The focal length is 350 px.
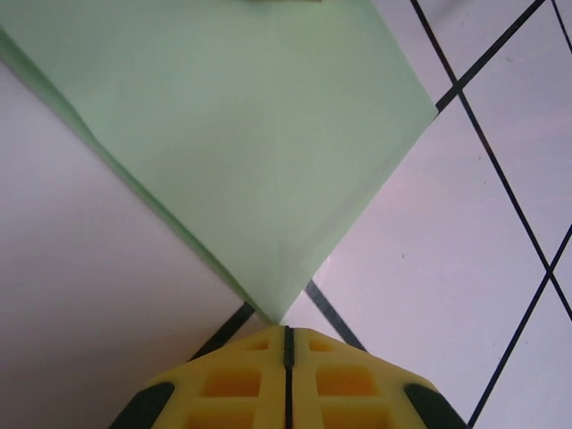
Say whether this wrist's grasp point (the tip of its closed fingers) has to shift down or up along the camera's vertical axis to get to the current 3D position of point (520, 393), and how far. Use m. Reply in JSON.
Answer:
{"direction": "down", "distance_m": 0.042}

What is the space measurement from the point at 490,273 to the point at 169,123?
0.134 metres

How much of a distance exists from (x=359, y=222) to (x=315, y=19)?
63 mm

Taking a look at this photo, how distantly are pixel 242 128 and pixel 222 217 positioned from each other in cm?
2.4

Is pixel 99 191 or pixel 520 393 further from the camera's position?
pixel 520 393

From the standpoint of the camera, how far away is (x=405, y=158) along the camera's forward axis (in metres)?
0.122

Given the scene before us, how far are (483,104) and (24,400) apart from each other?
6.90 inches

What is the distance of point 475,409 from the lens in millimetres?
135

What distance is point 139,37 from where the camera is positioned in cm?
8.1

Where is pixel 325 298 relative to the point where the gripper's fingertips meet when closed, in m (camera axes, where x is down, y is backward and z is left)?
(-0.010, -0.010, -0.011)

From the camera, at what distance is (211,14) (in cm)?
9.0

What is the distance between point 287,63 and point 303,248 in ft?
0.173

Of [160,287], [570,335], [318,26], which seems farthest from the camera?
[570,335]

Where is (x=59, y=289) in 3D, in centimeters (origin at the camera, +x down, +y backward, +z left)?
(1.5, -7.2, 4.6)

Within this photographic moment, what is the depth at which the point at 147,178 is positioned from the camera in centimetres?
8.1

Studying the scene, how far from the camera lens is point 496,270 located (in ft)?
0.478

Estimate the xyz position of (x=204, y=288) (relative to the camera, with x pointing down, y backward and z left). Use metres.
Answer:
(0.018, -0.087, 0.020)

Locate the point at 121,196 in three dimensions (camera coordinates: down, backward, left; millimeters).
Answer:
(-5, -78, 36)

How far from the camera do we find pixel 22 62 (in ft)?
0.231

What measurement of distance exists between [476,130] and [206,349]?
0.132m

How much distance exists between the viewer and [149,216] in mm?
81

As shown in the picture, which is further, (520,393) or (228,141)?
(520,393)

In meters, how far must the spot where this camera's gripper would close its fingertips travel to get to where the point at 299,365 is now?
0.024

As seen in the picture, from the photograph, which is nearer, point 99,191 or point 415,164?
point 99,191

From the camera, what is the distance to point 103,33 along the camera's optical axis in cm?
7.8

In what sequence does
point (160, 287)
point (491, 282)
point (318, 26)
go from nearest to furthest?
point (160, 287) < point (318, 26) < point (491, 282)

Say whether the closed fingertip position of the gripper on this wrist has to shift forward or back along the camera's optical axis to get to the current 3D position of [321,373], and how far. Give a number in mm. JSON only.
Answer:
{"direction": "back", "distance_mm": 24}
